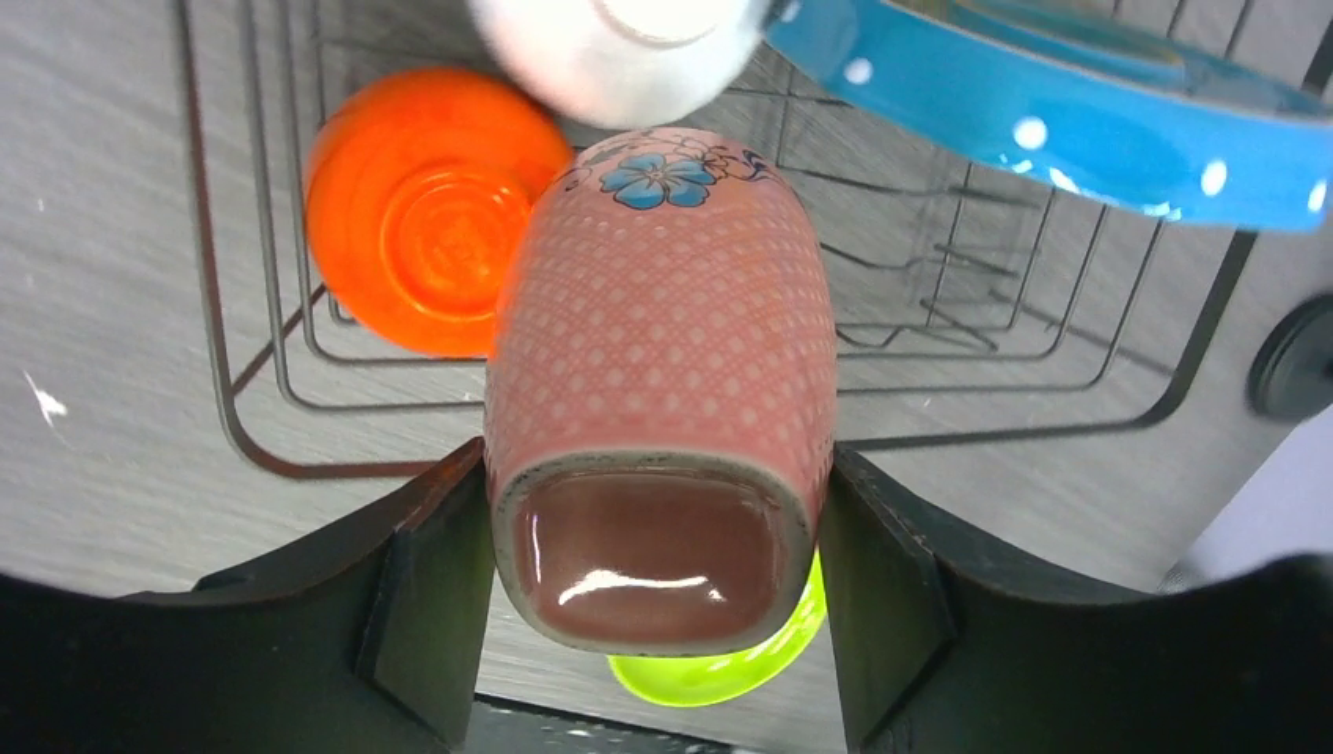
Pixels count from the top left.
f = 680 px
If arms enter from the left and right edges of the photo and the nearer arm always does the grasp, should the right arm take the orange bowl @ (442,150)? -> no
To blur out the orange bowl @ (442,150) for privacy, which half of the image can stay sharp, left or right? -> right
